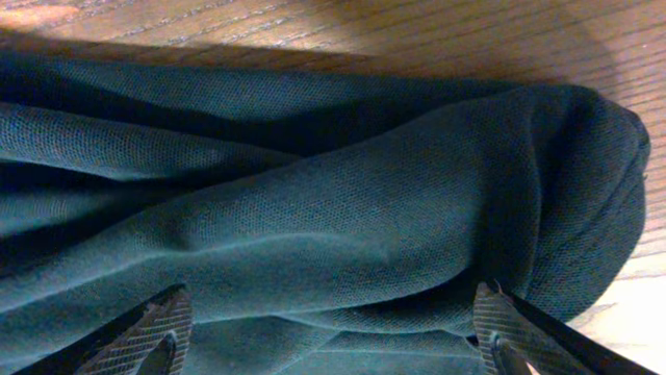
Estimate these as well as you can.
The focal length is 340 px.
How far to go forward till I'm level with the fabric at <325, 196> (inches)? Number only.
0.8

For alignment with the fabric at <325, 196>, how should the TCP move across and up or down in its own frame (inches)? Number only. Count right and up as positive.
-0.1, 1.0

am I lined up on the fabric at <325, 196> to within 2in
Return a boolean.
true

